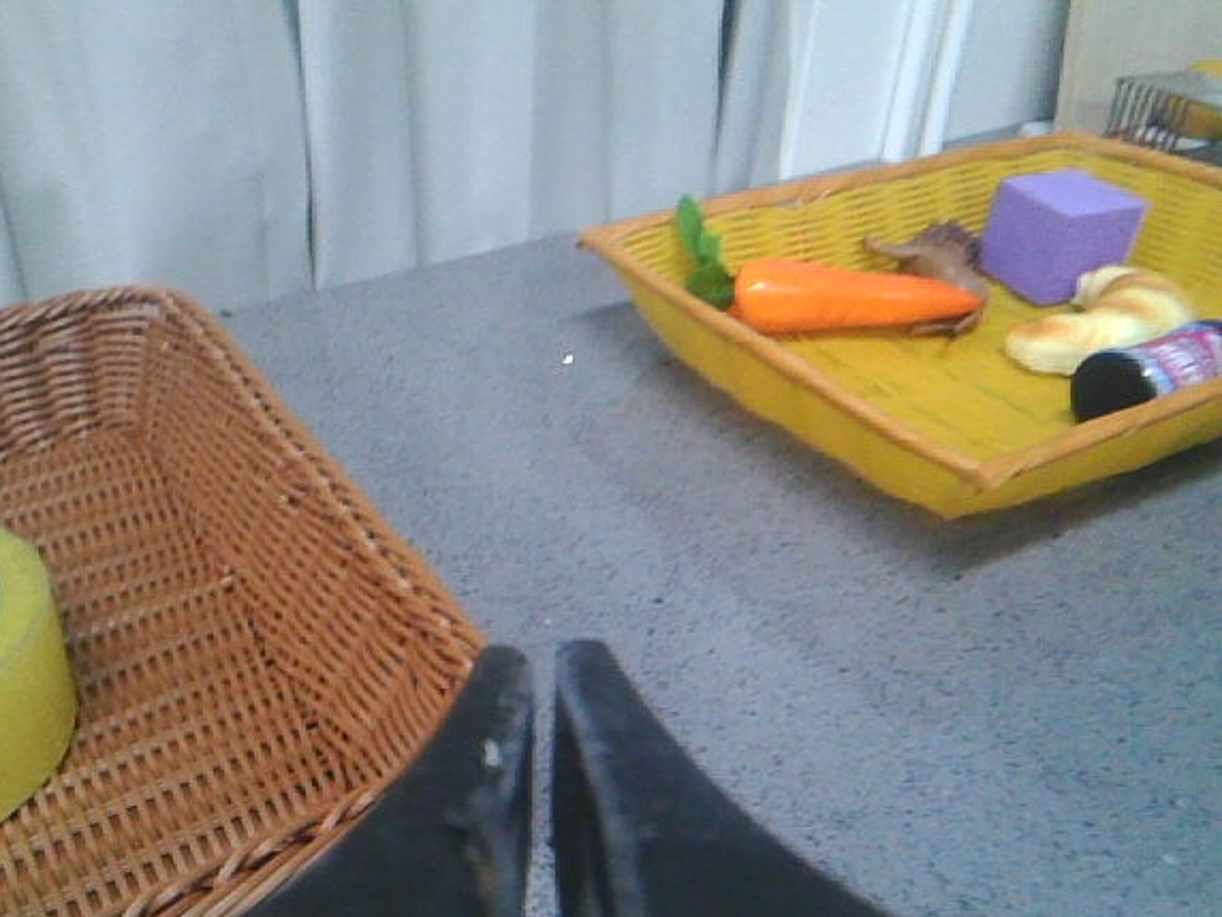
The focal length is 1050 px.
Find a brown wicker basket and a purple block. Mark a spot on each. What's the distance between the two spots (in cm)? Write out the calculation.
Brown wicker basket: pixel (270, 653), depth ≈ 36.9 cm
Purple block: pixel (1058, 225), depth ≈ 62.1 cm
Gap across the image ≈ 44.8 cm
Depth gap = 62.1 − 36.9 = 25.2 cm
Total distance = √(gap across the image² + depth gap²) = √(44.8² + 25.2²) = 51.4 cm
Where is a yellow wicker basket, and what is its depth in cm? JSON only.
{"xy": [906, 443], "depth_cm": 40.7}
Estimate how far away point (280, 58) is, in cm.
56.5
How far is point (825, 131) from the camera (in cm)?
87.5
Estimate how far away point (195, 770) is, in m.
0.327
